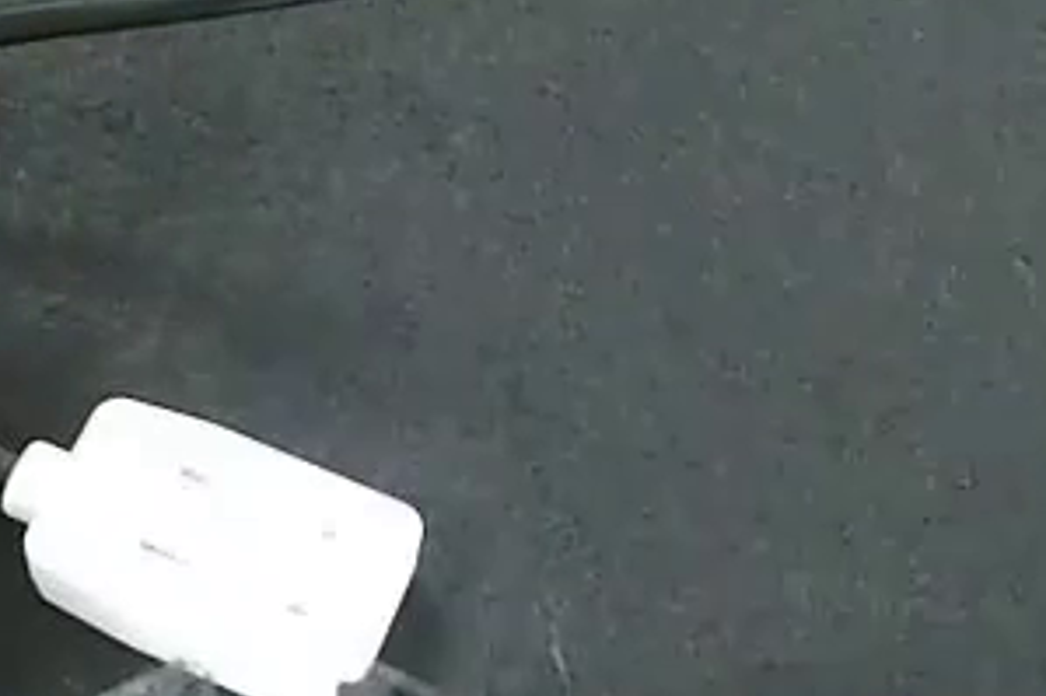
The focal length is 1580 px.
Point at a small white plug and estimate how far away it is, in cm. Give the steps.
Pixel: (236, 561)
Edge pixels: (16, 470), (387, 626)
Size in the image = √((387 - 16)² + (626 - 470)²) = 402 px
Real size ≈ 5.4 cm
Distance from the camera = focal length × real size / size in the image = 1580 × 5.4 / 402 = 21.2 cm
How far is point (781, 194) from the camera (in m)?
0.258
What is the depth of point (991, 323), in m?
0.254
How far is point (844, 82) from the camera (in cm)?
26.7
